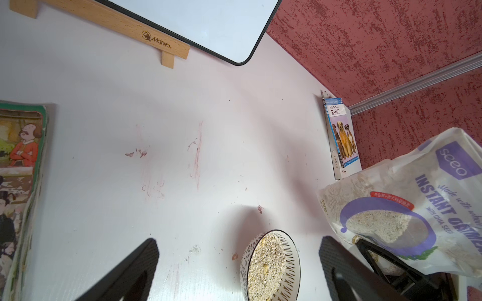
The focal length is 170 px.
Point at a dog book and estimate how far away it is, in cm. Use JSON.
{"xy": [335, 109], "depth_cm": 61.4}
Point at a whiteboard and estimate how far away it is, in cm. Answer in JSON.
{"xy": [223, 26], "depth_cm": 26.1}
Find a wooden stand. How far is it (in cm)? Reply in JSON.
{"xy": [89, 9], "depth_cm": 18.7}
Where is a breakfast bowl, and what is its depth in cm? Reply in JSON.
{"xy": [272, 248], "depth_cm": 26.2}
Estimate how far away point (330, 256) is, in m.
0.09
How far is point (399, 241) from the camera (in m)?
0.22
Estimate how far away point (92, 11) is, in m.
0.19
